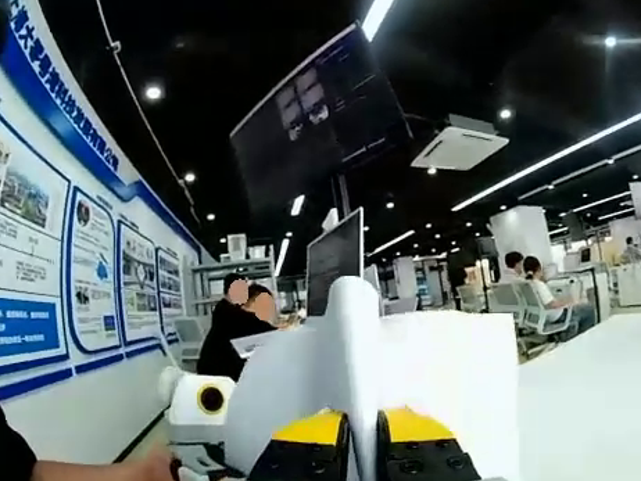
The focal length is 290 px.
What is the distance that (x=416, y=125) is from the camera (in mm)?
2999

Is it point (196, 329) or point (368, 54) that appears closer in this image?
point (368, 54)

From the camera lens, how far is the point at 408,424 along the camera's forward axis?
85 mm

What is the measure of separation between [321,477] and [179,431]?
206mm

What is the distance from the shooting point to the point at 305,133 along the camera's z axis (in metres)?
0.74

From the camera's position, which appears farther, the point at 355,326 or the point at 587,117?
the point at 587,117

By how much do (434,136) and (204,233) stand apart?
4.48 meters

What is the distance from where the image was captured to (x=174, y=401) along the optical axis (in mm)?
207

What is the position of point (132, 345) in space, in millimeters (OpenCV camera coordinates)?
(-1733, 855, 2108)

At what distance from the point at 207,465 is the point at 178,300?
420.5 centimetres

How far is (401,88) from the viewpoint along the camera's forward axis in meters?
2.52

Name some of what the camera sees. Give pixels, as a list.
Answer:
- blue poster wall [42, 262]
- white table [638, 429]

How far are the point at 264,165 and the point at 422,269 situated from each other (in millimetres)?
4597

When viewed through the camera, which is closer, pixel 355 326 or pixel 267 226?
pixel 355 326

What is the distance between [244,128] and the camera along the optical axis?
91.7cm

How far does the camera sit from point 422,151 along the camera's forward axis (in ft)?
10.43

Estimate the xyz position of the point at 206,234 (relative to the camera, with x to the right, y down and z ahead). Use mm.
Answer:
(-2311, -163, 5586)

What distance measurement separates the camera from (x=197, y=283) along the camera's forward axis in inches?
195.57
